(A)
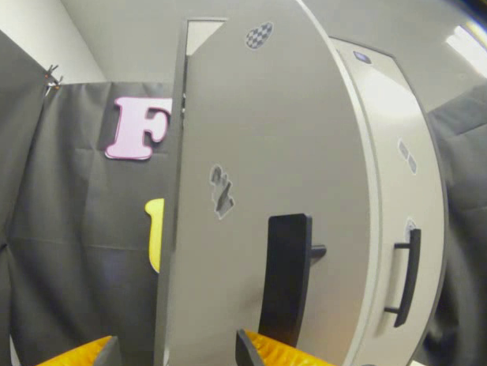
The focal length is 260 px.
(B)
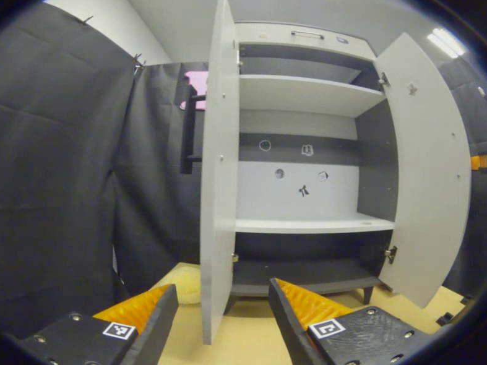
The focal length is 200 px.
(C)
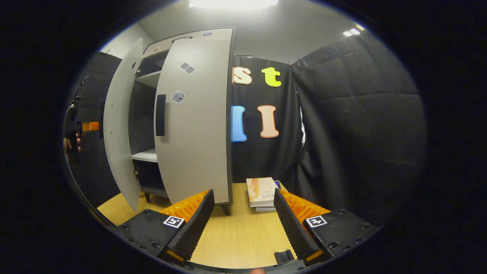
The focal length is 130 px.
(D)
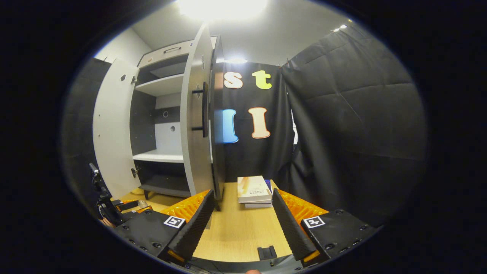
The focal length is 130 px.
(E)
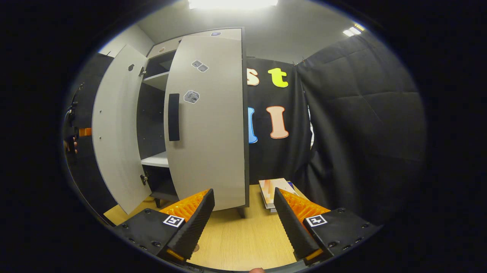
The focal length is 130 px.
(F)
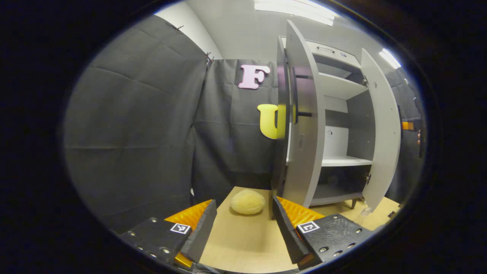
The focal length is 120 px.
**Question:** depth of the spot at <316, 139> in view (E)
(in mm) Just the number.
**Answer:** 955

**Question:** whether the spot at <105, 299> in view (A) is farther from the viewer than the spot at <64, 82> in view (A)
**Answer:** Nope

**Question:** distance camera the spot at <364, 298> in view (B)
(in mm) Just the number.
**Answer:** 489

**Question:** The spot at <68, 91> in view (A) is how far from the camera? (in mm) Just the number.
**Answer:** 933

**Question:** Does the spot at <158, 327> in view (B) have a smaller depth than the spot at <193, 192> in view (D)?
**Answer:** Yep

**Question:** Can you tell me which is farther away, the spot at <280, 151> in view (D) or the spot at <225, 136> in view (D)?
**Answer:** spot at <280, 151> in view (D)

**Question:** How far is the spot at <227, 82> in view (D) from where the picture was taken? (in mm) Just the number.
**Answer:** 999

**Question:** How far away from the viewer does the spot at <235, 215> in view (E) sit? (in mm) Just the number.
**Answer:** 509

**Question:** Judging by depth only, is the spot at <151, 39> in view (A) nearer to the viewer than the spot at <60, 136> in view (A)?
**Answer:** Nope

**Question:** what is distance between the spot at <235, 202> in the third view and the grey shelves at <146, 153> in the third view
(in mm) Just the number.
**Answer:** 592

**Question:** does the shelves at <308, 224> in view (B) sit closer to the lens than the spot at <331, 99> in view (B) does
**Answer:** Yep

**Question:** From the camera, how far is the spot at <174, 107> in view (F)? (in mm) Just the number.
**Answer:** 738

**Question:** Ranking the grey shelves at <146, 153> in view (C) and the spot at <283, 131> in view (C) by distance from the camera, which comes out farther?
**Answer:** spot at <283, 131> in view (C)

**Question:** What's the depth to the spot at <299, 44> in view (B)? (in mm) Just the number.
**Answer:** 481

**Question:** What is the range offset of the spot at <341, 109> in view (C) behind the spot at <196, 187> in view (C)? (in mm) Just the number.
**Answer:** 162

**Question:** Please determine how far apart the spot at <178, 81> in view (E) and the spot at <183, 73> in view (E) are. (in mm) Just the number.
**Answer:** 38

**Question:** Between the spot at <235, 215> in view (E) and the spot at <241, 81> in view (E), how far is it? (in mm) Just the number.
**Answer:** 684

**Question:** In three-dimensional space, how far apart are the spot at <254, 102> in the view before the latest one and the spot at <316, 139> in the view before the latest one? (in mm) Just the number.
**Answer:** 656

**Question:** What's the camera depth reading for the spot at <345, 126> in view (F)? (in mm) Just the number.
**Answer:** 635

